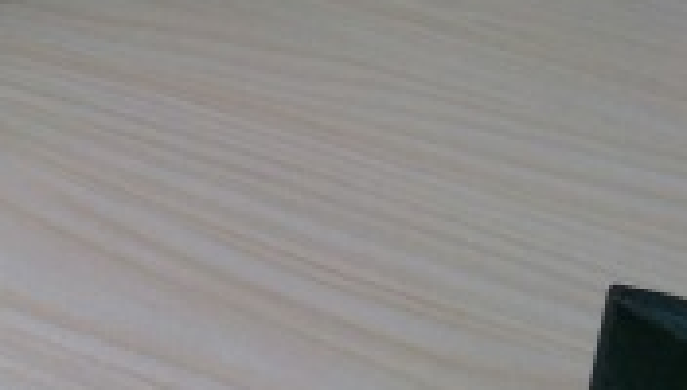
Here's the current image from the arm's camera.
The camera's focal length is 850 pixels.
Out of the point at (560, 189) and the point at (201, 9), which one is the farther away?
the point at (201, 9)
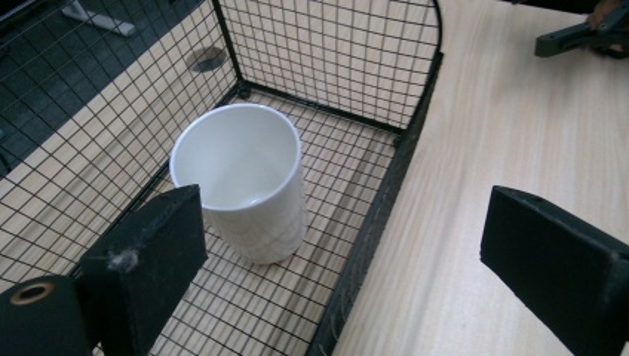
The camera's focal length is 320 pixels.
Out of the point at (267, 77) and the cup at pixel (242, 181), which one is the farther away?
the point at (267, 77)
